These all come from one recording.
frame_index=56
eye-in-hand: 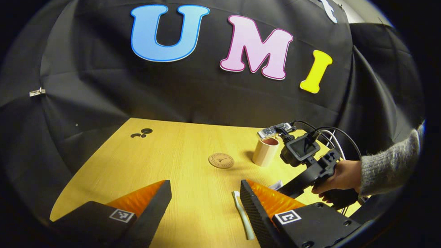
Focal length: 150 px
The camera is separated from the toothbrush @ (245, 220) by 26.4 cm.
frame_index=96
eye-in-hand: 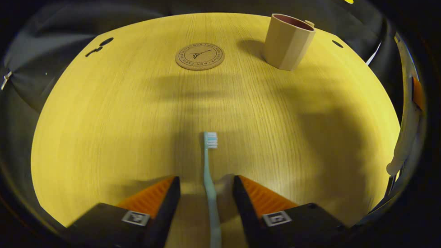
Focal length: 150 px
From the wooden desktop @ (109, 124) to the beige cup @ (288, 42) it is 30.0 cm.
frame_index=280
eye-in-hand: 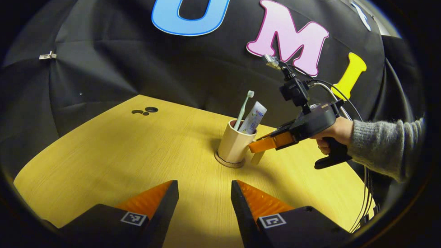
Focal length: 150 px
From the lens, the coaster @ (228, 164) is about 35.7 cm away.
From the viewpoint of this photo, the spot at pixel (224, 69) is 53.1 cm away.
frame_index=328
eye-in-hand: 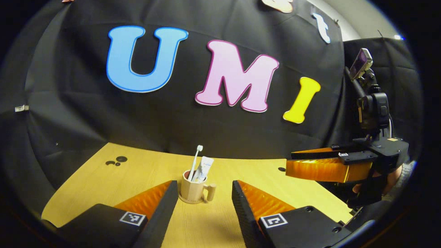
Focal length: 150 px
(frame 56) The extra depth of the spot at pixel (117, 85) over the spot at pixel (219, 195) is 17.7 cm.
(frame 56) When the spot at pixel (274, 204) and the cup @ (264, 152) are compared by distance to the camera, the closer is the spot at pixel (274, 204).
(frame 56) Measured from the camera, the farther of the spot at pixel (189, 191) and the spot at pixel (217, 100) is the spot at pixel (217, 100).
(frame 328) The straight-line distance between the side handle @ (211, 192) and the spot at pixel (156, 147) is 39.5 cm.
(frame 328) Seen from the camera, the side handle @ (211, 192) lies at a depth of 39.1 cm.
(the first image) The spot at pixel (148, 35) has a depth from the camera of 43.2 cm.
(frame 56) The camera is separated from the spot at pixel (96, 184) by 25.7 cm.
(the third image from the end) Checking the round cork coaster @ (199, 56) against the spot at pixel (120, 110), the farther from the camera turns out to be the round cork coaster @ (199, 56).
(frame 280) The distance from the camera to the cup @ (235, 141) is 33.4 cm.
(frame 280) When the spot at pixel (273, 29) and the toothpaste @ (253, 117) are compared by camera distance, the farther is the spot at pixel (273, 29).
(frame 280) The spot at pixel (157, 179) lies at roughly 25.1 cm from the camera.
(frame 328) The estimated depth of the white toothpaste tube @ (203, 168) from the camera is 40.7 cm.
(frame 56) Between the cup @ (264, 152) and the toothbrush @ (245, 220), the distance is 26.8 cm.
